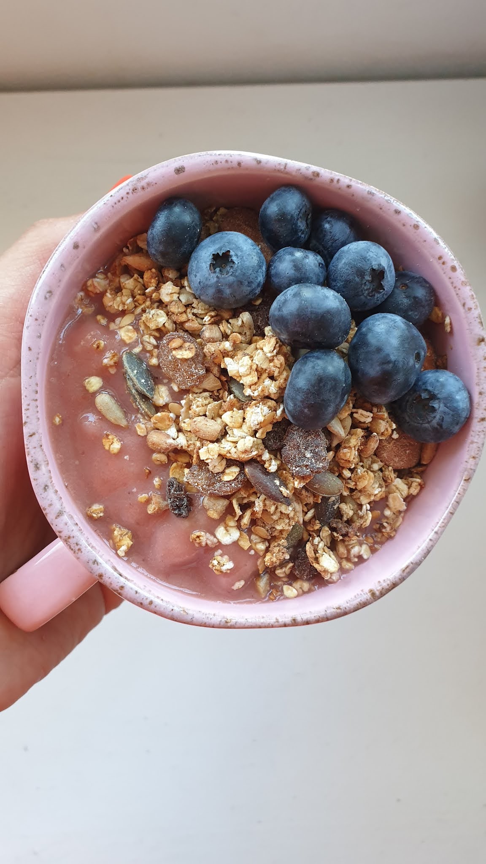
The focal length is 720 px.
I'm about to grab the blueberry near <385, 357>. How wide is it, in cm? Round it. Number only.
2
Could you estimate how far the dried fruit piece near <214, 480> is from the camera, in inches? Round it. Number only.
6
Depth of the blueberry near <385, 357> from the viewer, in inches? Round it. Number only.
6
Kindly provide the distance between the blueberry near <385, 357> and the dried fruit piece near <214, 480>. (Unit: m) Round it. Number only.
0.04
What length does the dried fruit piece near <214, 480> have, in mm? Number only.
12
